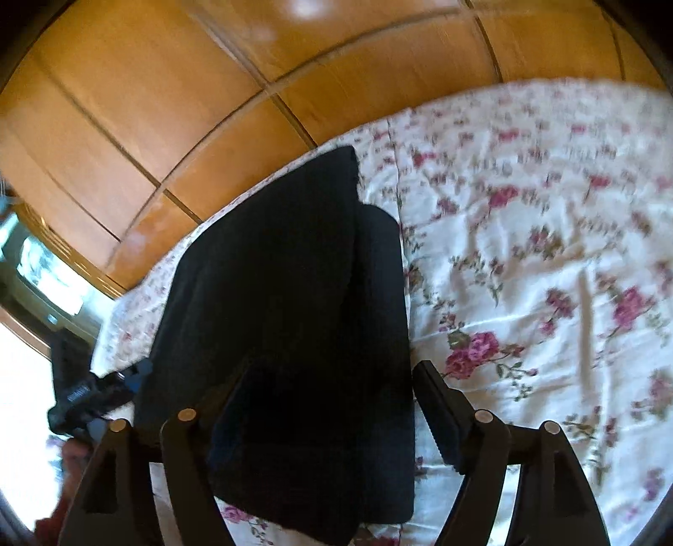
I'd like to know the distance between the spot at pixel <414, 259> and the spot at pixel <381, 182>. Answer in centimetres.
~11.3 centimetres
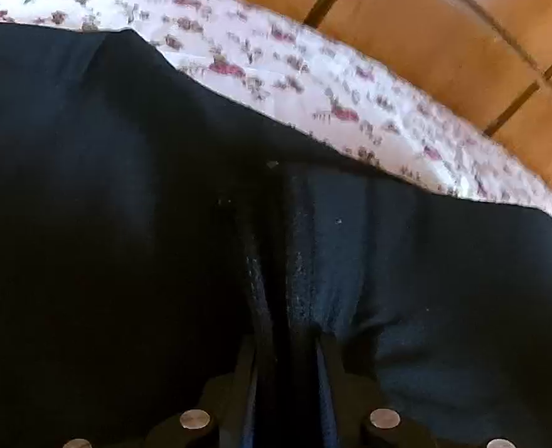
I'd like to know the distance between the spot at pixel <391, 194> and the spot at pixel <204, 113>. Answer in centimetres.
~9.2 centimetres
